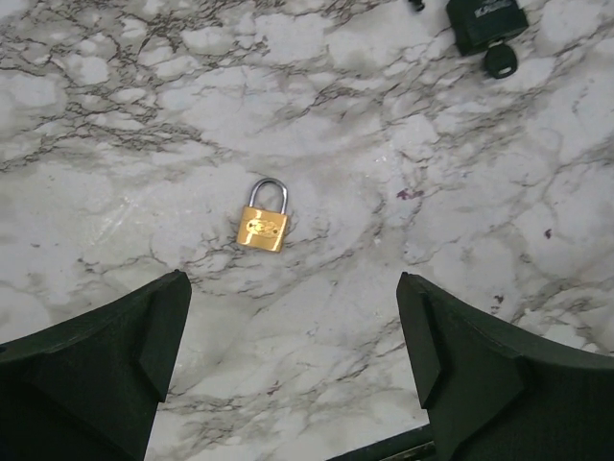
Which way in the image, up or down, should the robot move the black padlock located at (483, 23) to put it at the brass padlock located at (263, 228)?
Down
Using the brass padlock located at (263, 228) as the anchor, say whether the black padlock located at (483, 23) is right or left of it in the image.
Right
